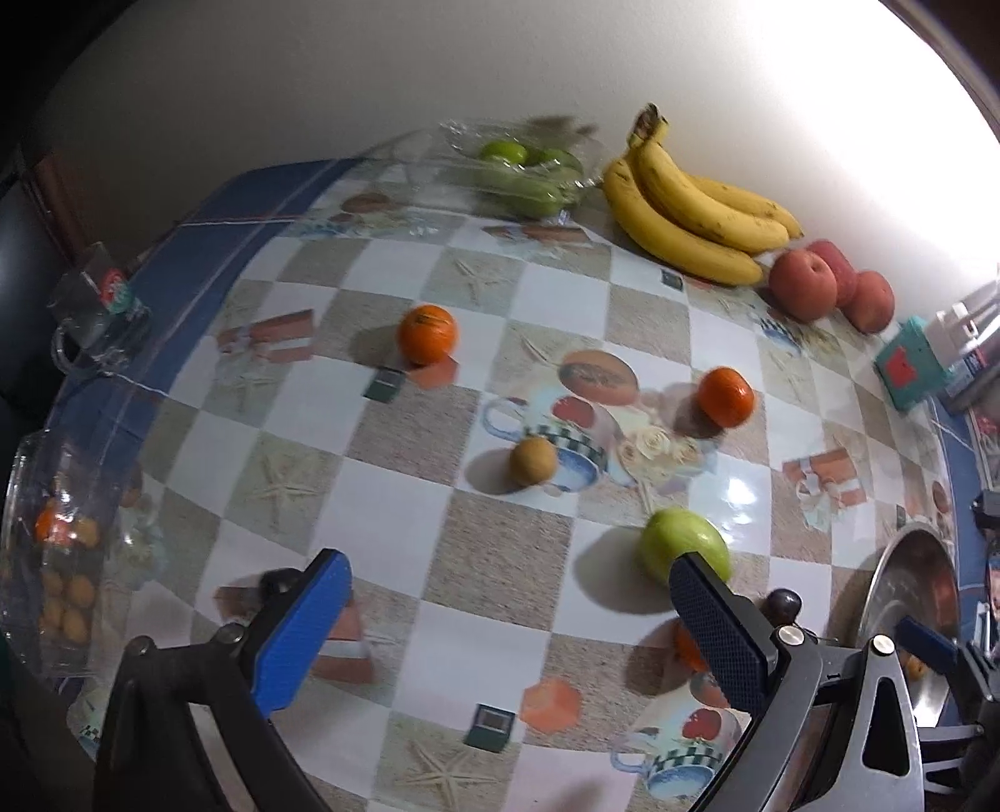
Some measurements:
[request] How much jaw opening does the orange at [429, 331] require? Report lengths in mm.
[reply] Approx. 36 mm.
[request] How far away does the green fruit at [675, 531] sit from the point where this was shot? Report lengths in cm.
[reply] Approx. 16.4 cm.
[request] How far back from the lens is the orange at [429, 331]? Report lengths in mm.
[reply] Approx. 212 mm.
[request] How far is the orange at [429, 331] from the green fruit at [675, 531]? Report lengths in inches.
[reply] Approx. 6.7 in.
